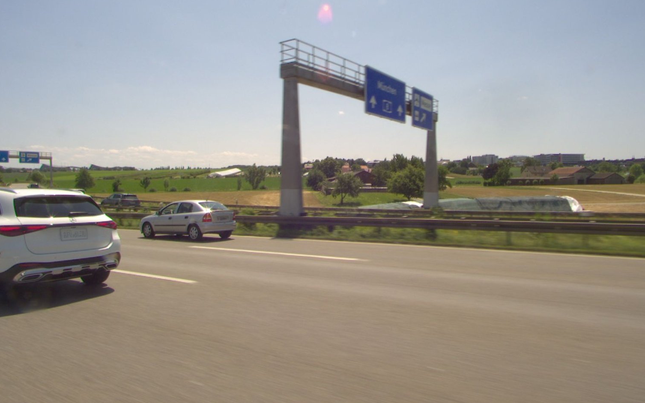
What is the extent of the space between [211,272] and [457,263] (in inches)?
216

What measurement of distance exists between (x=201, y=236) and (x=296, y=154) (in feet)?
19.4

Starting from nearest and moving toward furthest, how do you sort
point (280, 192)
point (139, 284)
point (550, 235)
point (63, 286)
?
point (63, 286)
point (139, 284)
point (550, 235)
point (280, 192)

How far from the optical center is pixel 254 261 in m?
10.1

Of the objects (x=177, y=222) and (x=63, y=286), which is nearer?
(x=63, y=286)

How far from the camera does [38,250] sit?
5.14 meters

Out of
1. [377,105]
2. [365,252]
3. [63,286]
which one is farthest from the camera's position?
[377,105]

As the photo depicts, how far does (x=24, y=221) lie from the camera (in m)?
5.54

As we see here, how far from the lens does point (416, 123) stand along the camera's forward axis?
28392mm

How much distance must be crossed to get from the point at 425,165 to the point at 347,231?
18810 mm

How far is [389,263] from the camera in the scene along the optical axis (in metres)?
9.87

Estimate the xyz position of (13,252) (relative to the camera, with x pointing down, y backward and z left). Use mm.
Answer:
(634, -5395, 3970)

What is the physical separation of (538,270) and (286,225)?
407 inches

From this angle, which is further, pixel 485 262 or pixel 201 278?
pixel 485 262

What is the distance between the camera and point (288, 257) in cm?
1093

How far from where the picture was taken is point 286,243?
1446 centimetres

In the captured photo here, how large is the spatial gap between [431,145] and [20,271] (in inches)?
1206

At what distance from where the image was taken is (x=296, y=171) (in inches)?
737

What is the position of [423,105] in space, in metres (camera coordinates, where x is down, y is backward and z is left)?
(-6.51, -29.46, -7.12)

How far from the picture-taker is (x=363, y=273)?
8.55m

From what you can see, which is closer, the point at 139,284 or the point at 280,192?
the point at 139,284

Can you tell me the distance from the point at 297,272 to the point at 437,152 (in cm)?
2665

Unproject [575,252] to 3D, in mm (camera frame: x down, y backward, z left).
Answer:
(1288, -11256, -6756)
